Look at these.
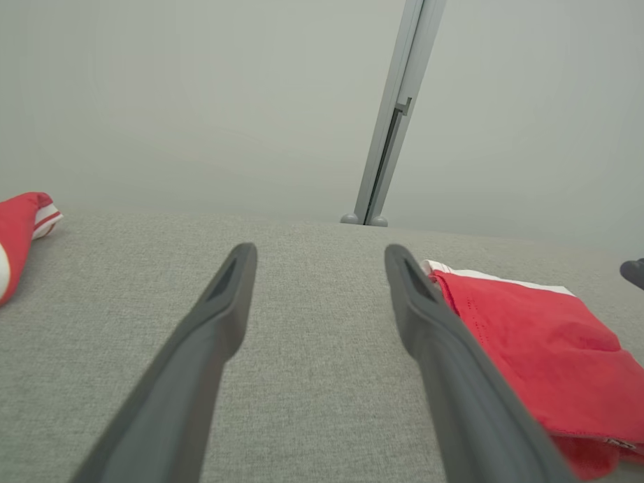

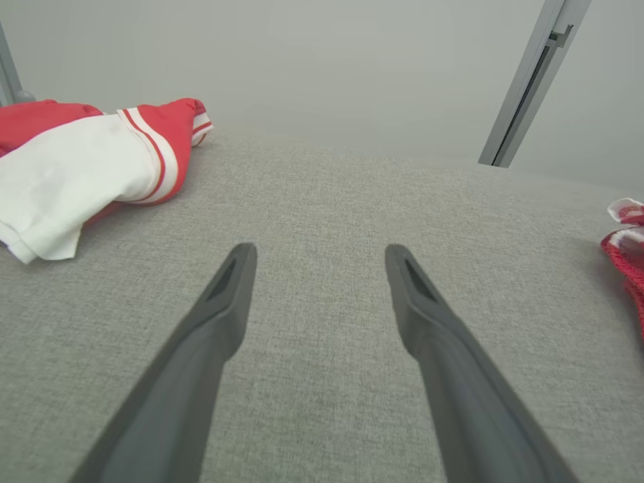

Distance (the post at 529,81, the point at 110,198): 675 mm
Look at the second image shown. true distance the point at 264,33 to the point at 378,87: 221 mm
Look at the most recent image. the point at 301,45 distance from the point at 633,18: 535 mm
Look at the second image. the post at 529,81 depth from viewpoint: 582 mm
